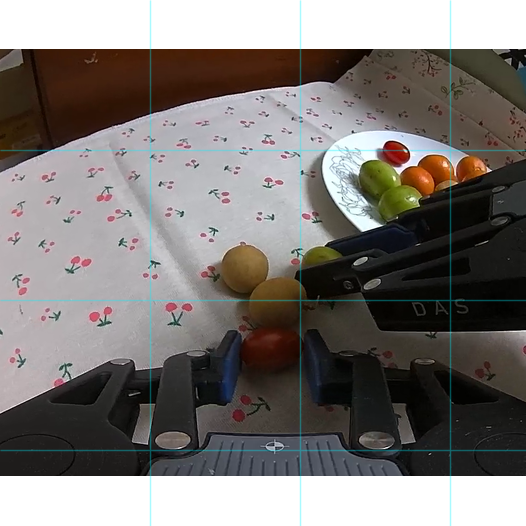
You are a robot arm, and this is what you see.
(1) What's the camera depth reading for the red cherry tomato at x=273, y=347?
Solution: The distance from the camera to the red cherry tomato at x=273, y=347 is 15.2 cm.
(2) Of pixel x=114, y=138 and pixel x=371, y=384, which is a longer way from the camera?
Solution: Between pixel x=114, y=138 and pixel x=371, y=384, the one lying at greater depth is pixel x=114, y=138.
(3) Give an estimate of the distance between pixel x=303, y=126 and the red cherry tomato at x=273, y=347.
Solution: Measured point to point, pixel x=303, y=126 and the red cherry tomato at x=273, y=347 are 25.3 cm apart.
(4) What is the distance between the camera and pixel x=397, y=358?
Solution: Looking through the camera, pixel x=397, y=358 is about 17.1 cm away.
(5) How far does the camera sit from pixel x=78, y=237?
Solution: The depth of pixel x=78, y=237 is 21.0 cm.
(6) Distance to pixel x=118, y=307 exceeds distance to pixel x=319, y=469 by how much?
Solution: From the camera, pixel x=118, y=307 is more distant than pixel x=319, y=469 by 12.7 cm.
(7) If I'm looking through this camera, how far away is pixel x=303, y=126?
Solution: From where the picture was taken, pixel x=303, y=126 is about 33.1 cm away.
